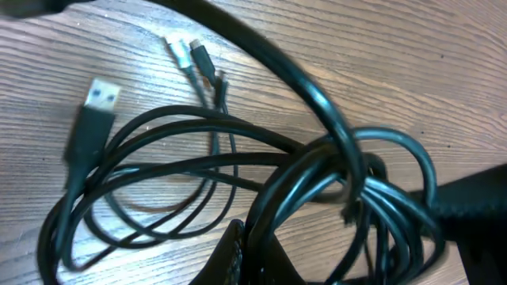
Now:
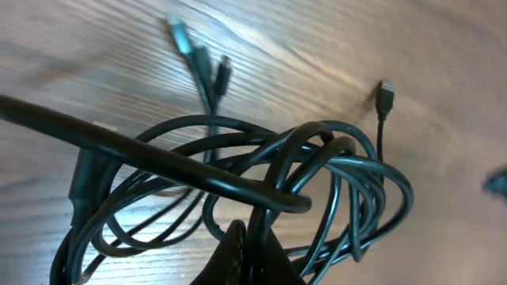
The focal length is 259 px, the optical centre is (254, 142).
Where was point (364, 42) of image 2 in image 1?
[300, 23]
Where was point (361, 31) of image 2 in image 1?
[294, 13]
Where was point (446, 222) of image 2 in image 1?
[417, 183]
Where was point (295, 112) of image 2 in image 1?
[244, 105]
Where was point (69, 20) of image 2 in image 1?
out of view
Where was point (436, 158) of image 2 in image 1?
[395, 124]
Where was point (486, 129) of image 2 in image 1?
[436, 87]
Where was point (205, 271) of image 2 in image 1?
on the gripper
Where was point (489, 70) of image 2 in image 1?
[427, 31]
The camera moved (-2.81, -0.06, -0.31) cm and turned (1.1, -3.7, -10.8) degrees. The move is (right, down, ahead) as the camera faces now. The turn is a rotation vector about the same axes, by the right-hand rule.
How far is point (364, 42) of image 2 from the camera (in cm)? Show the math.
Match in image 1: (300, 23)
Lens distortion: small
With the camera's turn undone = (300, 23) rotated by (-1.1, 3.7, 10.8) degrees = (338, 39)
Parallax in x = 338 - 364 = -26 px
Pixels from centre = 338 - 254 = 84 px
Depth = (focal length × move right - pixels from centre × move ahead) / parallax = (259 × (-2.81) - 84 × (-0.31)) / (-26) = (-727.79 - (-26.04)) / (-26) = -701.75 / (-26) = 27.0 cm
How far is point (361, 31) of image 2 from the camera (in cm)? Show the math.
Match in image 1: (294, 13)
Lens distortion: small
With the camera's turn undone = (294, 13) rotated by (-1.1, 3.7, 10.8) degrees = (334, 29)
Parallax in x = 334 - 361 = -27 px
Pixels from centre = 334 - 254 = 80 px
Depth = (focal length × move right - pixels from centre × move ahead) / parallax = (259 × (-2.81) - 80 × (-0.31)) / (-27) = (-727.79 - (-24.8)) / (-27) = -702.99 / (-27) = 26.0 cm
